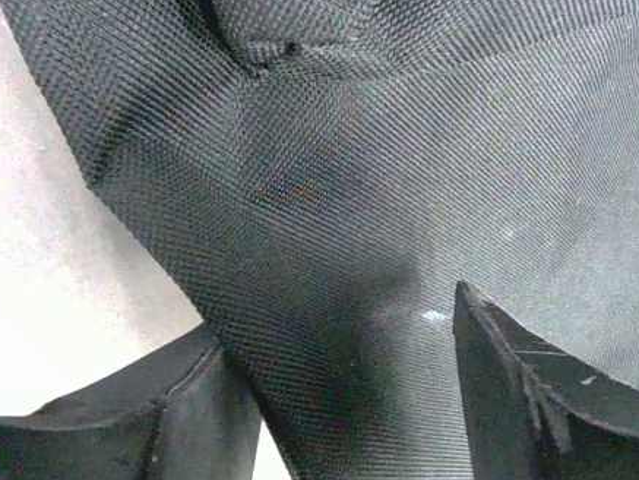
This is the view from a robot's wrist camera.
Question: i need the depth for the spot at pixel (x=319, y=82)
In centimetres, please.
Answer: about 11.5 centimetres

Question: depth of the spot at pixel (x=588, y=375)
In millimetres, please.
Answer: about 86 millimetres

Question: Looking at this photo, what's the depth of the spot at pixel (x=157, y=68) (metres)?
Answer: about 0.096 metres

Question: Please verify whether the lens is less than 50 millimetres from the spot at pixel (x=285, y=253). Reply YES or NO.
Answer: NO

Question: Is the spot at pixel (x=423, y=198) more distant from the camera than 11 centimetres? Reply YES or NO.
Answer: YES

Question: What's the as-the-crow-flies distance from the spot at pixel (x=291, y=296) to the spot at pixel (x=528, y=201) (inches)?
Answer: about 3.2 inches

